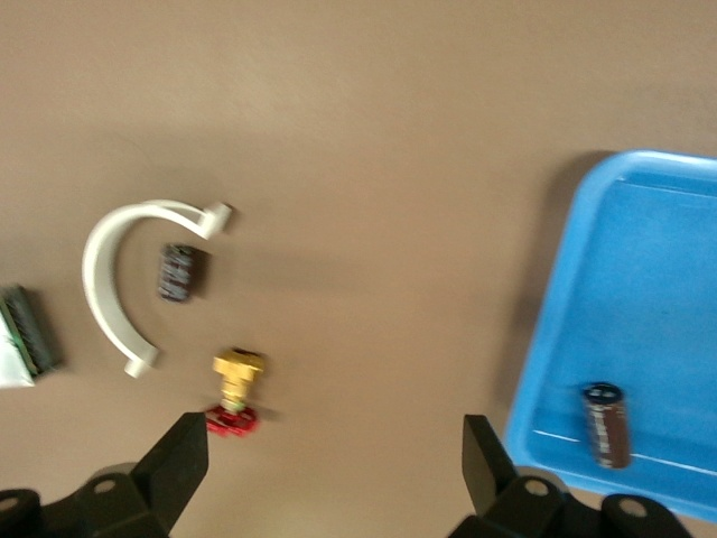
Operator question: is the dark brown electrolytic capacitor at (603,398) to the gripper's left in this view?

no

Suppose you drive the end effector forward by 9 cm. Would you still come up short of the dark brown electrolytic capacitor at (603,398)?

yes

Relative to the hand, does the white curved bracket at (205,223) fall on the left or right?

left

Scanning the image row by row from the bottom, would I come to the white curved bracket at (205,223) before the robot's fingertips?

no

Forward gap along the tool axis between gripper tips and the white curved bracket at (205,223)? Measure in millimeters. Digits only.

195

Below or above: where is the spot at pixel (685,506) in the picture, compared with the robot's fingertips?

below

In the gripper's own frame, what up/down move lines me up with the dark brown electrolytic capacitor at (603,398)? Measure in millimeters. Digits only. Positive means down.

48

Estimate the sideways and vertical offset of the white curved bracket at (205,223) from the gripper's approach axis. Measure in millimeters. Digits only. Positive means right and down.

[-117, -86]

